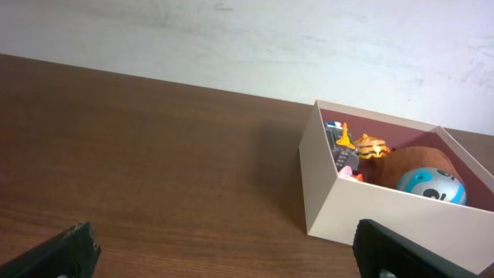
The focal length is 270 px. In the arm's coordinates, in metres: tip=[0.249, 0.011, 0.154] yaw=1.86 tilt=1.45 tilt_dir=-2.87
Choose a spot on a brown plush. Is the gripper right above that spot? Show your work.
Brown plush: pixel (383, 171)
Going straight down, the gripper lands: below the image
Error right in the image ≈ 0.229 m
Error up in the image ≈ 0.221 m
Image right, in the arm's axes = (cos(yaw), sin(yaw)) = (cos(1.86), sin(1.86)) = (-0.285, 0.958)
Image up, in the arm's axes = (-sin(yaw), cos(yaw)) = (-0.958, -0.285)
Move = error right * image right + error up * image up = 0.229 * (-0.285, 0.958) + 0.221 * (-0.958, -0.285) = (-0.277, 0.156) m
Goal = tip + move = (0.249, 0.011) + (-0.277, 0.156) = (-0.028, 0.167) m
Length of the move = sqrt((-0.277)^2 + 0.156^2) = 0.318 m
Lined up (within 0.02 m)? 0.318 >= 0.02, so no
